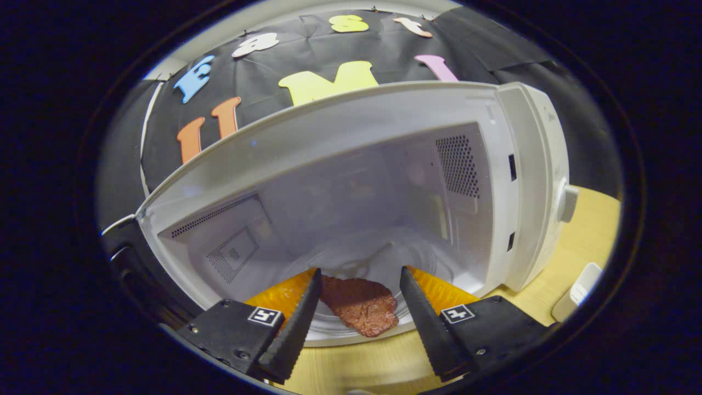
Along the viewing direction, how far away is point (476, 278)? (in cm)

15 centimeters.

Along the viewing direction, how far away is point (482, 114)? (in cm)

7 centimeters.

Along the viewing direction, how far away is point (383, 308)? (in cm)

15 centimeters.

Along the viewing direction, how far away is point (453, 255)? (in cm)

19 centimeters.

Along the viewing direction, how far away is point (256, 118)? (in cm)

46 centimeters.

Along the viewing direction, how far away is point (366, 120)? (in cm)

7 centimeters.

Point (453, 255) and point (383, 308): distance? (in cm)

12 centimeters.

